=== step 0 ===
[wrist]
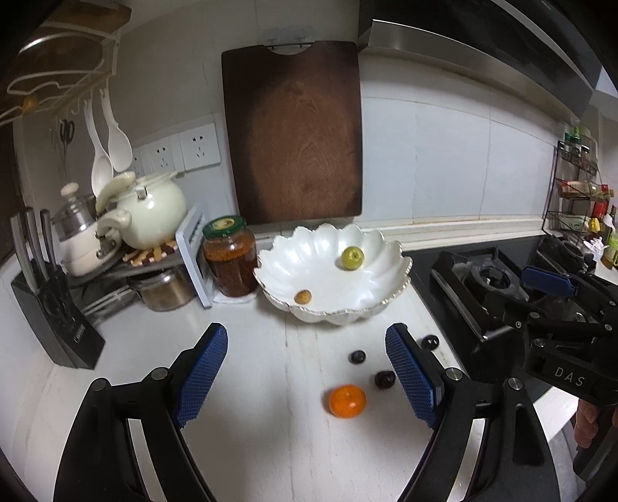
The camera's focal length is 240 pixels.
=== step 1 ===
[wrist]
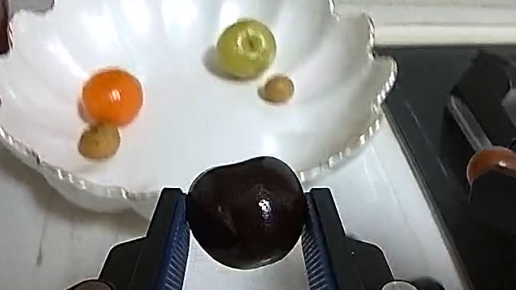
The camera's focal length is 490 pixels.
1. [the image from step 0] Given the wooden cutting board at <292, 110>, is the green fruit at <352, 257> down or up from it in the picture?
Down.
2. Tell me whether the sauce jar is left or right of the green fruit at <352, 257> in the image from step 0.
Left.
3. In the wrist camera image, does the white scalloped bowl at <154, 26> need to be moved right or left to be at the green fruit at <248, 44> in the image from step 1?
Right.
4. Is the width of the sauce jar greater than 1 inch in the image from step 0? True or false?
True.
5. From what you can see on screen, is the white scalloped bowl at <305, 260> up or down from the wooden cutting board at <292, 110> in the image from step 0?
Down.
